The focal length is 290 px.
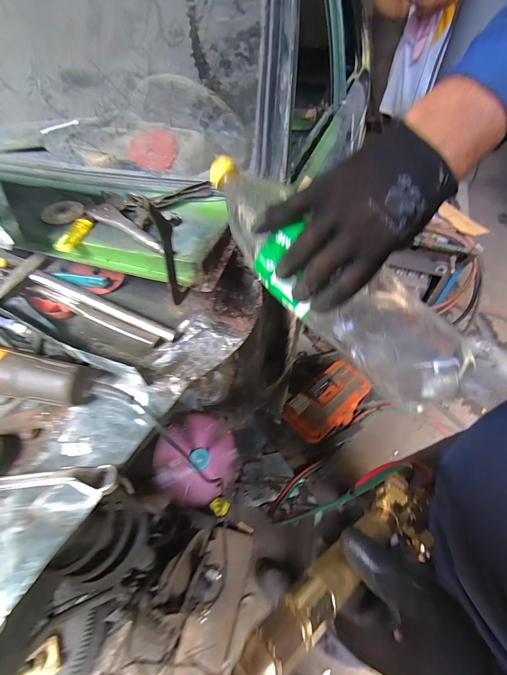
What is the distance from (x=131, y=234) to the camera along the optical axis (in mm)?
459

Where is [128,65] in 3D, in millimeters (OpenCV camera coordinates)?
(-225, -491, 530)

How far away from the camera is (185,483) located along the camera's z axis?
1145 mm

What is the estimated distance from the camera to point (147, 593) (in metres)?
0.654

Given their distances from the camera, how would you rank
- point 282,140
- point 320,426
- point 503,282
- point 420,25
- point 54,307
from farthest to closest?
1. point 503,282
2. point 420,25
3. point 320,426
4. point 282,140
5. point 54,307

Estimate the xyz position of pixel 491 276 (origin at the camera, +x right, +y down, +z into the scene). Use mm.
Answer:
(1672, -429, 2066)

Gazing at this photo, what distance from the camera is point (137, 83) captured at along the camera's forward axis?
1.710 ft

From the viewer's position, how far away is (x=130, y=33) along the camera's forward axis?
1.755 feet

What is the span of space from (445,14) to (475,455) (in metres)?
2.424

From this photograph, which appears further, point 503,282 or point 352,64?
point 503,282

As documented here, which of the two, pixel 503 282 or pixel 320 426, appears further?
pixel 503 282

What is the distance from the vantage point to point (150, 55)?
526 millimetres

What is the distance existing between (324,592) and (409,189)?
0.966ft

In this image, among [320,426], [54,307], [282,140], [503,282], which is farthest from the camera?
[503,282]

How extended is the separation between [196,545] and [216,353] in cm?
55.7

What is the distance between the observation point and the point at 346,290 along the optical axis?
0.848 feet

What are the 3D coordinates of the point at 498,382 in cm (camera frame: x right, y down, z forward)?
(125.5, 22.9, 150.5)

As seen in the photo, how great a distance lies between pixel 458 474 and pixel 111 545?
0.563 m

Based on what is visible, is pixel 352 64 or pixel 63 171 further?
pixel 352 64

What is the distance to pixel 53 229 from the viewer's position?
47.6cm

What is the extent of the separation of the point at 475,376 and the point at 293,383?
0.959m

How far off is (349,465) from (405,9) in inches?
105.04

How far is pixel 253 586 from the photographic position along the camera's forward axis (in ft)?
3.440
